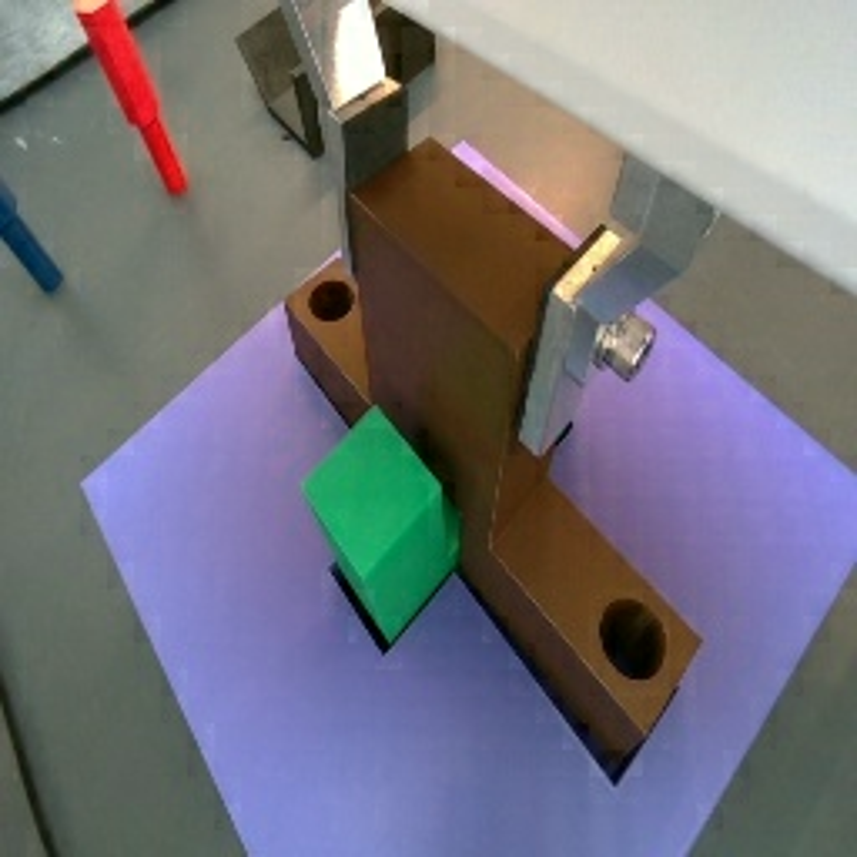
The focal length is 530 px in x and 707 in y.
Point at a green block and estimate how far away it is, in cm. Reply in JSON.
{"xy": [390, 527], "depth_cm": 15.0}
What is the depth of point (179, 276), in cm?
34.4
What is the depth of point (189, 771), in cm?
22.9
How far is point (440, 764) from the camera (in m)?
0.174
